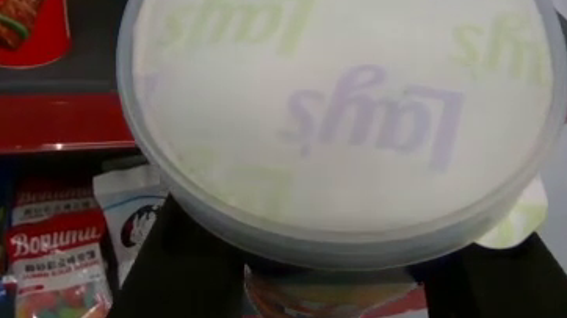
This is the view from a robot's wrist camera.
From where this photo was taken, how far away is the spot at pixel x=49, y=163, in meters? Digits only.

0.790

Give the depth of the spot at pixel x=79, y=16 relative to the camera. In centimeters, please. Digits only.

41.9

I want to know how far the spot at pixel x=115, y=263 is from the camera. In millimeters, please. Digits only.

720

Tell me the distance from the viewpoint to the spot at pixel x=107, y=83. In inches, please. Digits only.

14.5

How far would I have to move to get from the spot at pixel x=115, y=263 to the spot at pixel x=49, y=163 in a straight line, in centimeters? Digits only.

19.9

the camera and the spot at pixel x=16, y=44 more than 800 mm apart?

no

